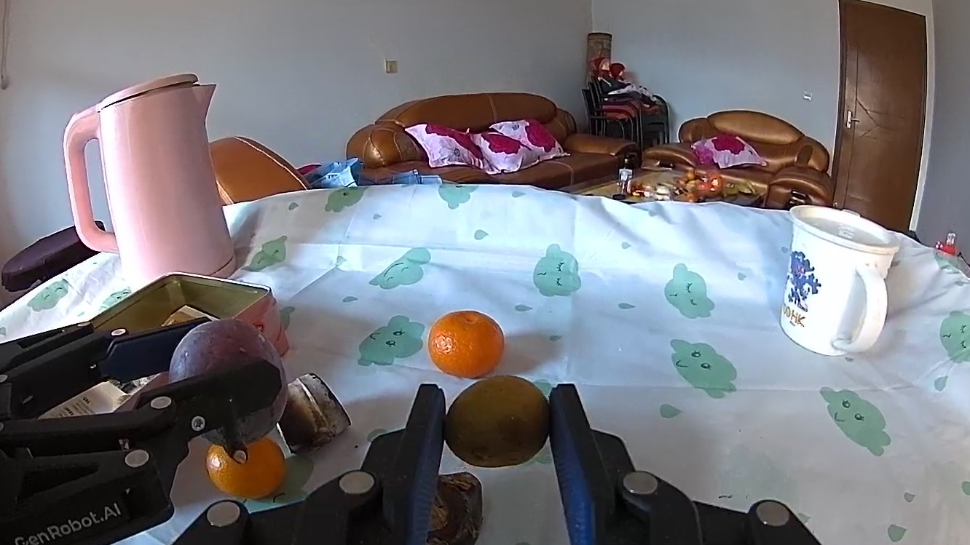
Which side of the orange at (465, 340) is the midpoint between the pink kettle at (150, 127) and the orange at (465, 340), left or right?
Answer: left
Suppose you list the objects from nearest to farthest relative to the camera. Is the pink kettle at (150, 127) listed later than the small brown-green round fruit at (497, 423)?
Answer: yes
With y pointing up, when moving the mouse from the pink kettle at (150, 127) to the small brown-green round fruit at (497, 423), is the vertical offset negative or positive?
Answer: negative
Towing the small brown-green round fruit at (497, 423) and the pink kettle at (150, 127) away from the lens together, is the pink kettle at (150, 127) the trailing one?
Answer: no
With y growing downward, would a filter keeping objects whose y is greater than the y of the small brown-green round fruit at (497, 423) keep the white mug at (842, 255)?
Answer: no
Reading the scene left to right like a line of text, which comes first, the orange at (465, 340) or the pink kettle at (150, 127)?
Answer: the pink kettle
